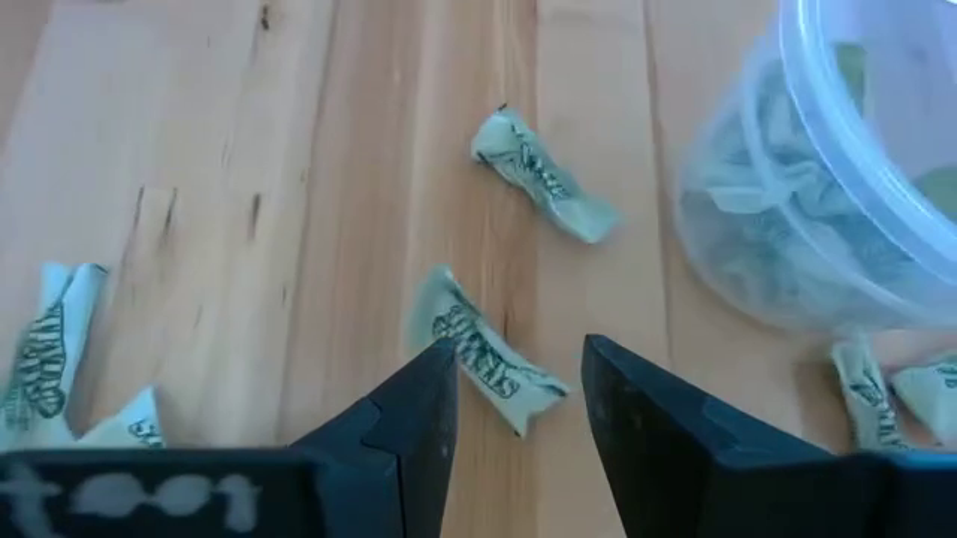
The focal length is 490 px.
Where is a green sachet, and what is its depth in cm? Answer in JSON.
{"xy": [519, 387], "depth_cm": 14.1}
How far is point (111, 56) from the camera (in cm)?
16.8
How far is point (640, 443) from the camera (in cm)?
7.8
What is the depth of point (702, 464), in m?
0.061
